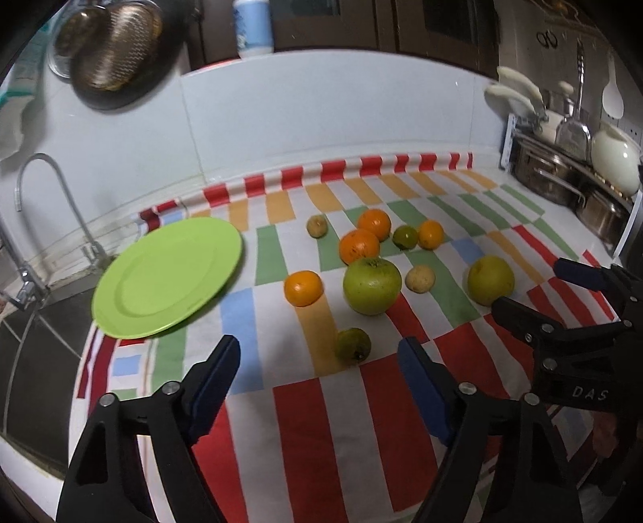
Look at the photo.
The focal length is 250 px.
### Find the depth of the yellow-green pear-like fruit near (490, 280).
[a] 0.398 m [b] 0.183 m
[b] 0.183 m

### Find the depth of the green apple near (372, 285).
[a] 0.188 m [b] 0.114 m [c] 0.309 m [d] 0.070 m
[a] 0.188 m

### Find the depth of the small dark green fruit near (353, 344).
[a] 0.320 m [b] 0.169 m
[b] 0.169 m

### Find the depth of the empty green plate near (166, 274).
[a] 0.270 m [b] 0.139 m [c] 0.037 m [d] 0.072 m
[a] 0.270 m

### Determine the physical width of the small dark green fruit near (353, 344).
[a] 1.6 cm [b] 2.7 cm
[b] 2.7 cm

